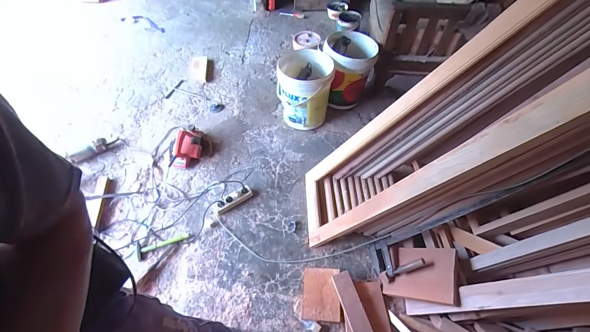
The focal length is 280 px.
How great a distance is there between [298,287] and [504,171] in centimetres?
87.9

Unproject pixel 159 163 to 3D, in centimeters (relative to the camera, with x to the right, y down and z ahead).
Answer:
(-75.5, -1.7, 155.0)

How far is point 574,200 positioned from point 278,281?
1.084 meters

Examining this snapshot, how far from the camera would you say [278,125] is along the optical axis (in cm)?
170.0

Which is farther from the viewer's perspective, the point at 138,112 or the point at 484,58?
the point at 138,112

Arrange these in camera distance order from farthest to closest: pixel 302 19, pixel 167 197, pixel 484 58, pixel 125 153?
pixel 302 19 > pixel 125 153 > pixel 167 197 > pixel 484 58

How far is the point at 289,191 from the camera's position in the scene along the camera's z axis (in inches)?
56.99

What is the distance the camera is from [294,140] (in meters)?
1.665

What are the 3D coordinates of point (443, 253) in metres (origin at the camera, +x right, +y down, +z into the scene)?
(0.571, 0.336, 1.064)

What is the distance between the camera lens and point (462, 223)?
1.143 m

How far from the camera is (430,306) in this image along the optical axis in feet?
3.368

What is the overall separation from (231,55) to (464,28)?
151.3cm

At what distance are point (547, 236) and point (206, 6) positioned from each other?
2.796m

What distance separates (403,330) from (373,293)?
16.1cm

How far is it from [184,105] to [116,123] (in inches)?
17.14

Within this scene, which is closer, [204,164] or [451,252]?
[451,252]

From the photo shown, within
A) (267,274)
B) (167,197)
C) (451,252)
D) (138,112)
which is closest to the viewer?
(451,252)

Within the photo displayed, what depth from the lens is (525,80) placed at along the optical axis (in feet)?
3.149

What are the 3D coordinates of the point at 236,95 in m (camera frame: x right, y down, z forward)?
(-0.395, -0.474, 1.871)

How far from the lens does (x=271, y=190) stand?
4.765 ft

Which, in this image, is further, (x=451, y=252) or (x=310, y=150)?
(x=310, y=150)

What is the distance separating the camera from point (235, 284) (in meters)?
1.182

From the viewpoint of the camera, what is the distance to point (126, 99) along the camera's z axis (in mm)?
1826
